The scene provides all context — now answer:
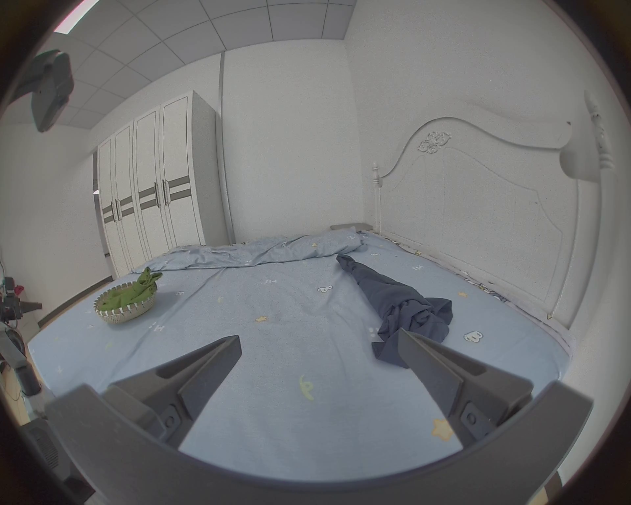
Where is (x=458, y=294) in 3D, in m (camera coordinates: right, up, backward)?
(0.453, -0.129, -0.429)

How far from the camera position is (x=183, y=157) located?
1.153 m

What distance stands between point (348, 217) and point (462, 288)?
1565 millimetres

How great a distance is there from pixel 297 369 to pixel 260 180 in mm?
1871

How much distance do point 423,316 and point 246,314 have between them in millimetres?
450

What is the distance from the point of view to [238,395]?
0.222 m

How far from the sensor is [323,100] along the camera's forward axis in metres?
1.521

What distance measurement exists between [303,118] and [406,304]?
2048 mm

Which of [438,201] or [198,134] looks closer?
[438,201]

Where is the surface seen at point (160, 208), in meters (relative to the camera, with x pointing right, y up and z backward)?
(-1.471, 0.426, -1.252)

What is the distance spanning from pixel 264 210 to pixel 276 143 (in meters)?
0.755

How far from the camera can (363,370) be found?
262mm

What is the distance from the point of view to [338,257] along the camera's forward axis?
2.416 ft

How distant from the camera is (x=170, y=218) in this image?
1290mm

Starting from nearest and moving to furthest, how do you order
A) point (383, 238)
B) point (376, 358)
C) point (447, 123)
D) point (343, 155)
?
1. point (376, 358)
2. point (447, 123)
3. point (383, 238)
4. point (343, 155)

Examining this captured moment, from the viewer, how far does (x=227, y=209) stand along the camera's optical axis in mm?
1790

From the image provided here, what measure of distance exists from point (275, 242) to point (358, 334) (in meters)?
0.790

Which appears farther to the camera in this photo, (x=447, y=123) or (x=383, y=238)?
(x=383, y=238)

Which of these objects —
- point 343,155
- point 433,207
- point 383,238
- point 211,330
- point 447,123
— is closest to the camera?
point 211,330

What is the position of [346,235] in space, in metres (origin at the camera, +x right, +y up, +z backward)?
(0.194, 0.103, -1.016)

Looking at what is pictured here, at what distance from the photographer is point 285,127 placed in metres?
1.598

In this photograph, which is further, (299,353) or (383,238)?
(383,238)

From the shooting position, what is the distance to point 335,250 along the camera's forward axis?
36.04 inches
